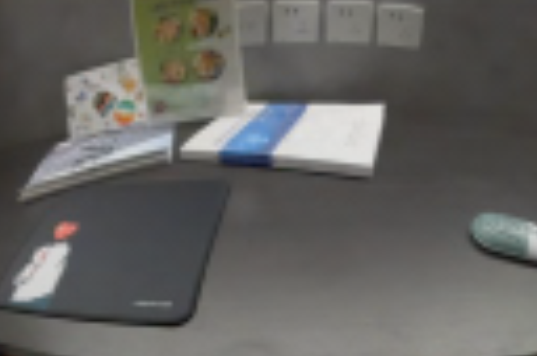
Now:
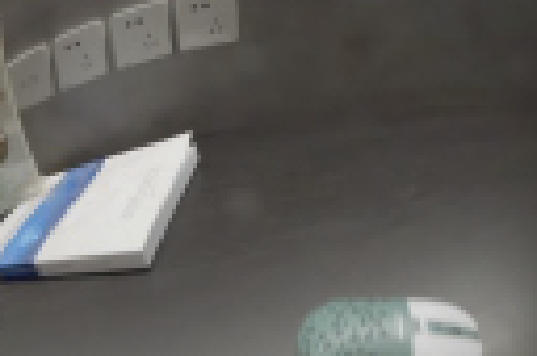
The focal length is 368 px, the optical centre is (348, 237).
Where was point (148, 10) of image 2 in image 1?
[357, 7]
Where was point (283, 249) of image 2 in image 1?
[453, 188]
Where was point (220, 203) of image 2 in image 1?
[405, 155]
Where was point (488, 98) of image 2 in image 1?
out of view
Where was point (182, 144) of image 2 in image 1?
[376, 111]
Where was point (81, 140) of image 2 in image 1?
[281, 85]
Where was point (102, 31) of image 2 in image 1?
[318, 9]
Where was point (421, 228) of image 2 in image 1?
[530, 198]
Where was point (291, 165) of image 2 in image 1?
[448, 144]
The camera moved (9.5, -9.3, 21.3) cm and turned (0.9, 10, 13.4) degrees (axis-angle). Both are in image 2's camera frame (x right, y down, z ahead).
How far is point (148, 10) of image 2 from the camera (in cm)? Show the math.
Match in image 1: (357, 7)
Lens distortion: too large to triangulate
Depth ≈ 38.0 cm
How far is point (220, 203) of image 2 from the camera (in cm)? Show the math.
Match in image 1: (405, 155)
Lens distortion: too large to triangulate
Depth ≈ 37.2 cm
